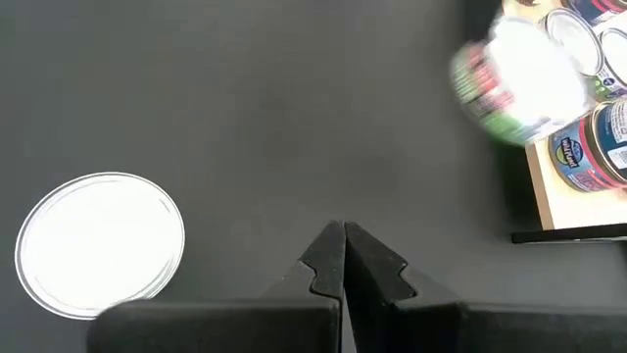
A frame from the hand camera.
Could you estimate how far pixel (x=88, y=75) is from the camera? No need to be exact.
0.24 m
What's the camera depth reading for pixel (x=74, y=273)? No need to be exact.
0.18 m
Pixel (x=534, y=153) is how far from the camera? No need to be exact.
0.33 m
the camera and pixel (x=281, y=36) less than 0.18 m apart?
No
